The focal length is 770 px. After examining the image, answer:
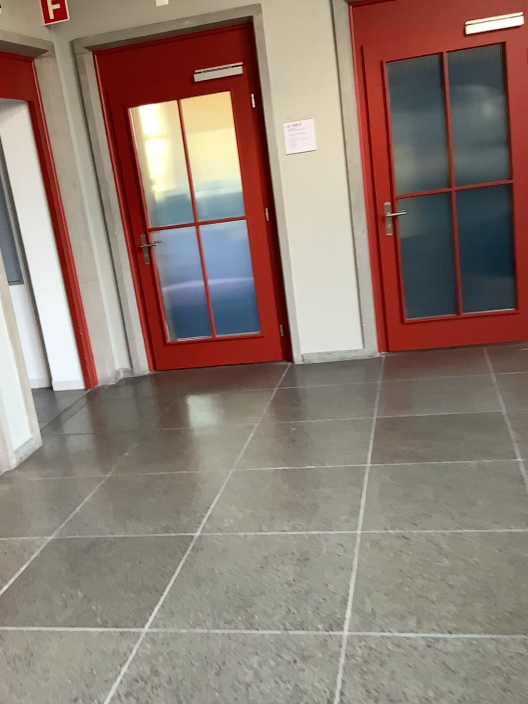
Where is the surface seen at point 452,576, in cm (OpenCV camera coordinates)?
(66, 79, 274)

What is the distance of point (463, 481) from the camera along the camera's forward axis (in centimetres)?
347

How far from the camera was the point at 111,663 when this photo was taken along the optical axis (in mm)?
2463

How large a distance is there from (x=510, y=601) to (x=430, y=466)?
1.15 metres

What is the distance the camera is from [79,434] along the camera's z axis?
15.6 ft

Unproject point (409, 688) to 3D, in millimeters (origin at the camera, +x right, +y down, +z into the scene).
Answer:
(413, 958, 2203)

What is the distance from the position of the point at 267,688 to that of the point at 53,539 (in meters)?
1.48

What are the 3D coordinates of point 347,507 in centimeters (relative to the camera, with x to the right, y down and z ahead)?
(36, 68, 337)

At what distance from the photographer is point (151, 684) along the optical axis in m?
2.34

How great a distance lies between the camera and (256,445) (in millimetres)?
4239

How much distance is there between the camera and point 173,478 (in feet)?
12.9

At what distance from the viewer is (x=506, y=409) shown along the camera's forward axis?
4.29m

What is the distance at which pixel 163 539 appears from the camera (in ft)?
10.7

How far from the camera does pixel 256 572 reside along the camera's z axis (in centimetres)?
292
